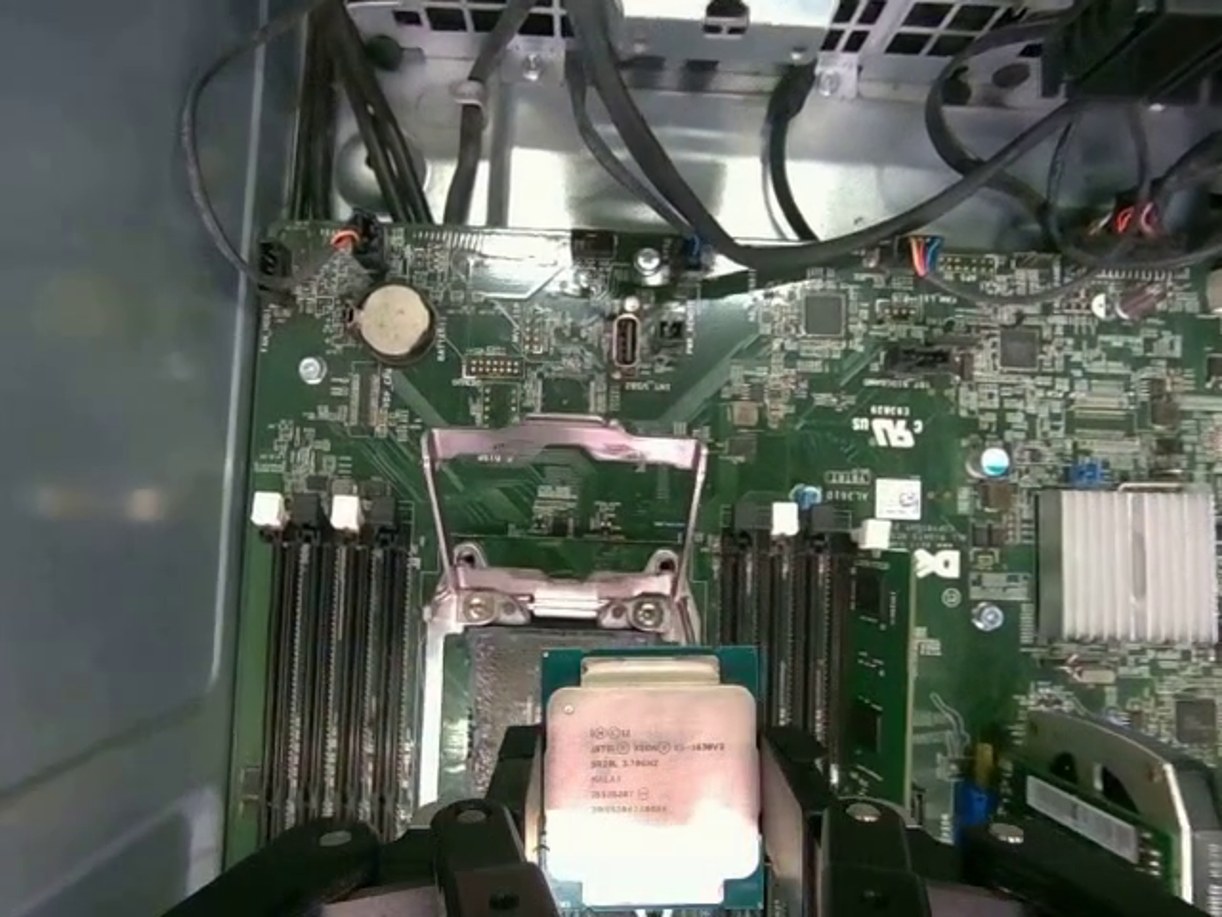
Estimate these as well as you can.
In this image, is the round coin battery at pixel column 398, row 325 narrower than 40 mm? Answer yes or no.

yes

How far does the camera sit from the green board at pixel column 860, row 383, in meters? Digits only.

0.219

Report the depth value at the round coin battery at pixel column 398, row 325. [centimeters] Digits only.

21.1

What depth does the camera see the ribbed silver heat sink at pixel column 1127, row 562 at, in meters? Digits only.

0.206

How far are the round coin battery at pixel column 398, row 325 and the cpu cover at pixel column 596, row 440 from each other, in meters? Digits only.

0.064

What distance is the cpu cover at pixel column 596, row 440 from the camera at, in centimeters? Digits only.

21.3

